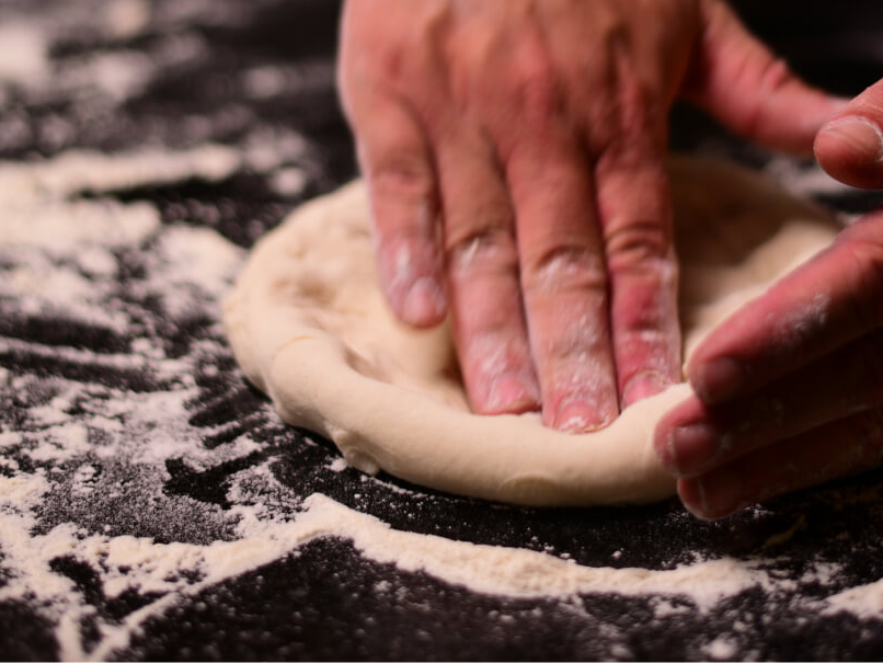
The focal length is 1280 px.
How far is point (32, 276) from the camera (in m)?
0.50
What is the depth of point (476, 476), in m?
0.37
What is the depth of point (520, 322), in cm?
41.2
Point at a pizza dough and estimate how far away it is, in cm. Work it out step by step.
Pixel: (417, 374)
Endpoints: (251, 378), (834, 233)
Span in the image = √((834 - 251)² + (378 - 233)²) = 601 px
True span ≈ 19.5 cm
Depth = focal length · true span / span in the image = 1280 · 19.5 / 601 = 41.5 cm
